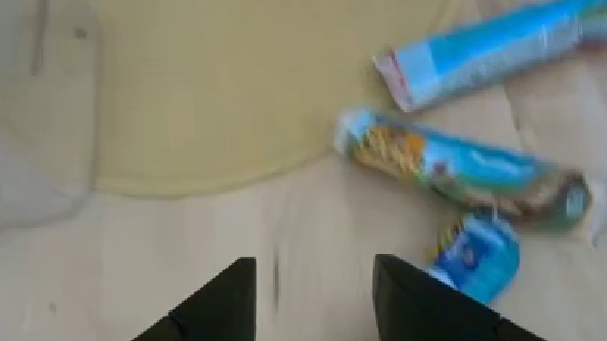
> Find out if the surface at (x=279, y=246) is farther than 13 cm from the camera
Yes or no?
yes
> Find out if the surface at (x=227, y=194) is farther than 12 cm from the camera
Yes or no?
yes
> Find out if the surface at (x=90, y=212) is farther than 10 cm from the camera
Yes or no?
yes
> Find out if the surface at (x=598, y=128) is farther than 20 cm from the camera
Yes or no?
yes
> Find out if the surface at (x=440, y=122) is farther than 14 cm from the camera
Yes or no?
yes
